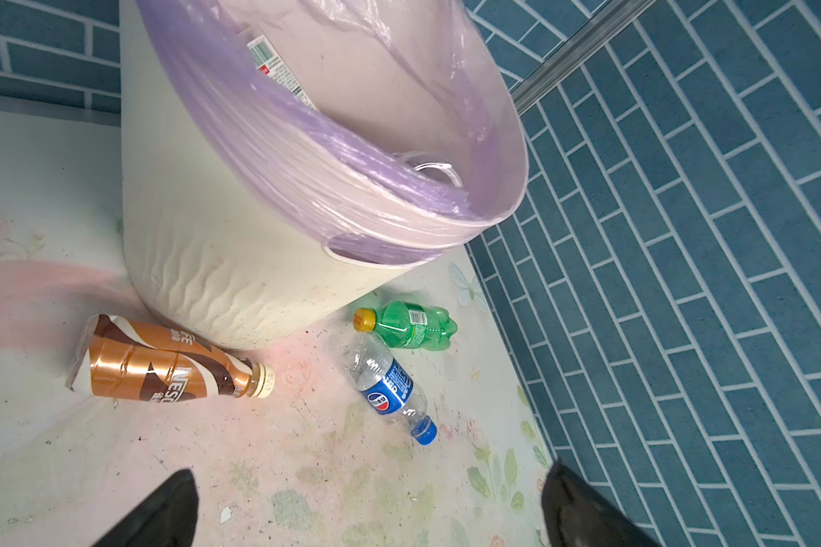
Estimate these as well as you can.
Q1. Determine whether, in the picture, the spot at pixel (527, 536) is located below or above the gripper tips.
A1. below

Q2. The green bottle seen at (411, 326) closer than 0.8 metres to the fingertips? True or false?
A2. true

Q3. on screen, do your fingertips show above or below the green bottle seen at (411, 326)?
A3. below

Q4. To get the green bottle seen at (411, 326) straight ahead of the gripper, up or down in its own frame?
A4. down

